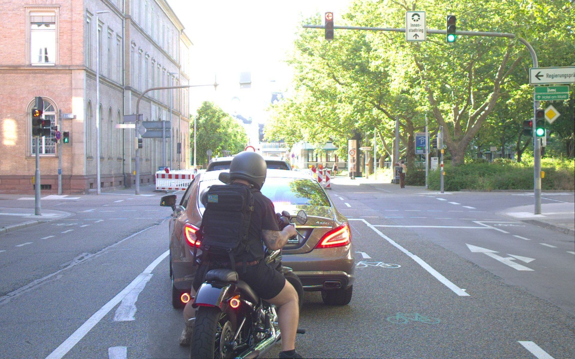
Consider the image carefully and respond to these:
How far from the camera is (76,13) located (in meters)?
48.3

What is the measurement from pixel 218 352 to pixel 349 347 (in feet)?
7.65

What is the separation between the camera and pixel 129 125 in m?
52.0

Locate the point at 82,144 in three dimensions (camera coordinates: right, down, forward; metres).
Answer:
(-9.57, -1.49, 48.36)

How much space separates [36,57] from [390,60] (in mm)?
21689

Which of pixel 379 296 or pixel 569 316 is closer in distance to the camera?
pixel 569 316

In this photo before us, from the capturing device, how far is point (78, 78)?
159 ft

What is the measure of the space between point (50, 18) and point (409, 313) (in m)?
41.0

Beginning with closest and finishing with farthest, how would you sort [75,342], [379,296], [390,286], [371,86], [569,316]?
[75,342] → [569,316] → [379,296] → [390,286] → [371,86]

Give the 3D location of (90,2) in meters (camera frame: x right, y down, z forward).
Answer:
(-9.18, -8.09, 48.23)

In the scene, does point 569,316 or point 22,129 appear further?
point 22,129

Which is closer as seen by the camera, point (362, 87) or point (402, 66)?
point (402, 66)

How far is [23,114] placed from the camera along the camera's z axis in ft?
159

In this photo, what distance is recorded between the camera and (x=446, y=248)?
1844cm

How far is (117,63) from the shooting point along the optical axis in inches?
2173

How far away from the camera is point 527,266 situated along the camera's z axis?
50.6ft

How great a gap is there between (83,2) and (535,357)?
4284cm

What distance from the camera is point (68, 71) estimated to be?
48277 mm

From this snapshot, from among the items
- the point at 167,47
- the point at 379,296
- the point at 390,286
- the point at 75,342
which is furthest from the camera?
the point at 167,47

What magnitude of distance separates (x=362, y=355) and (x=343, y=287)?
1636 millimetres

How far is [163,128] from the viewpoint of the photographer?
6470cm

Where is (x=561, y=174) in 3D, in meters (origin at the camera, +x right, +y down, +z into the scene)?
(14.03, -0.09, 52.20)

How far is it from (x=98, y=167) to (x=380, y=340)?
139 feet
